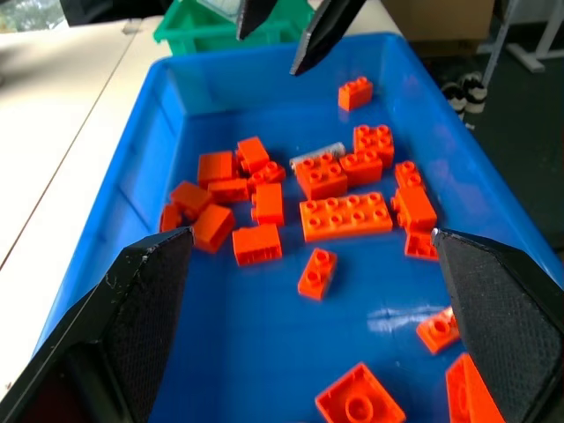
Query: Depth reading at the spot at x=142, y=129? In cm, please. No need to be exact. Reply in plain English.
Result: Around 26 cm.
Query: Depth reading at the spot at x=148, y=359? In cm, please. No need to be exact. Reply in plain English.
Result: Around 7 cm.
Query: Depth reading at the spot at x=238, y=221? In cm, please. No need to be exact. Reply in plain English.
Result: Around 25 cm.
